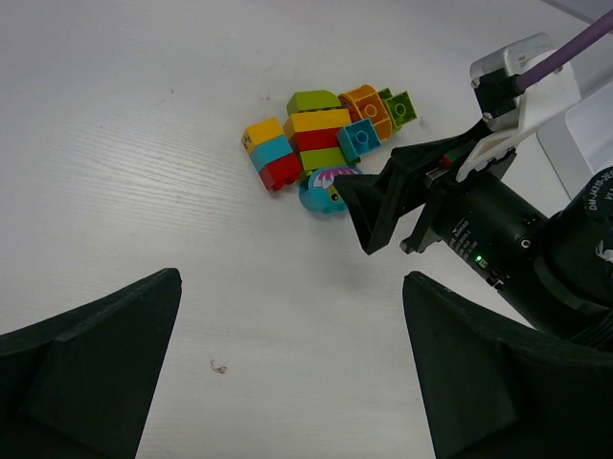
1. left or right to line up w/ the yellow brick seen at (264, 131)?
left
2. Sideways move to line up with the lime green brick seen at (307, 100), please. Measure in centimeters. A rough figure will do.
right: 1
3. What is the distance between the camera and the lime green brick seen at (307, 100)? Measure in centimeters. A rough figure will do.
36
